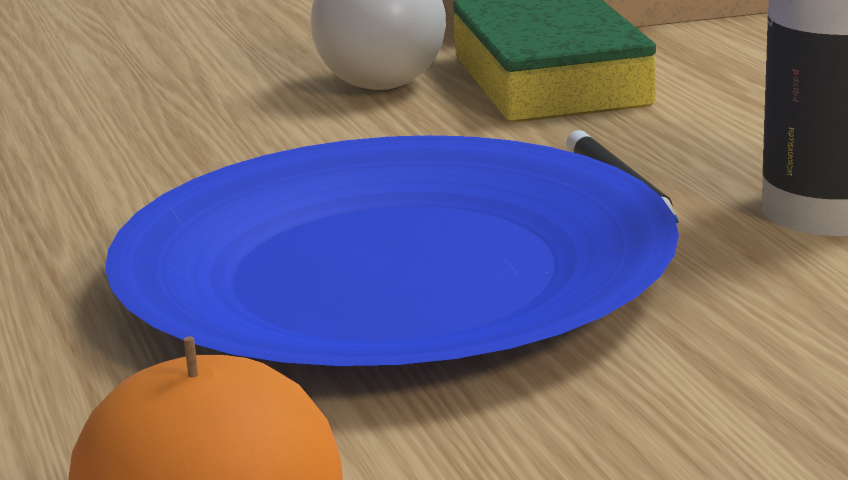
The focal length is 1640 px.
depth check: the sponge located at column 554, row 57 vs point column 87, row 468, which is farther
The sponge located at column 554, row 57.
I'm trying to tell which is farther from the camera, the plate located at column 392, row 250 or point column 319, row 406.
The plate located at column 392, row 250.
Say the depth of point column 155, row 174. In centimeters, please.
72 cm.
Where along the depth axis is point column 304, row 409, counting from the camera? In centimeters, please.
41 cm.
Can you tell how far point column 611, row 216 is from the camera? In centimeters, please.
62 cm.
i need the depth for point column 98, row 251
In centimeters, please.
65 cm.
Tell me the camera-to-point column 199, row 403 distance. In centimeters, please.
40 cm.
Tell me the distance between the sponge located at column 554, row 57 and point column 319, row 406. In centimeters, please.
28 cm.
